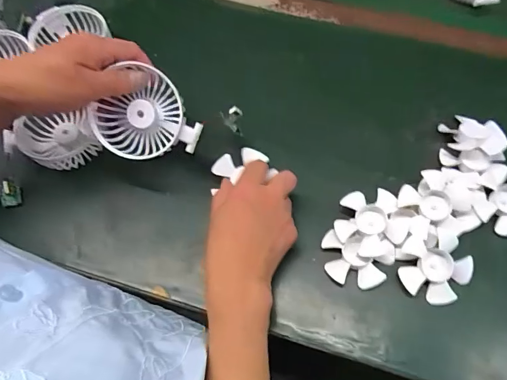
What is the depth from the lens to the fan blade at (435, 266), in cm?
38.8
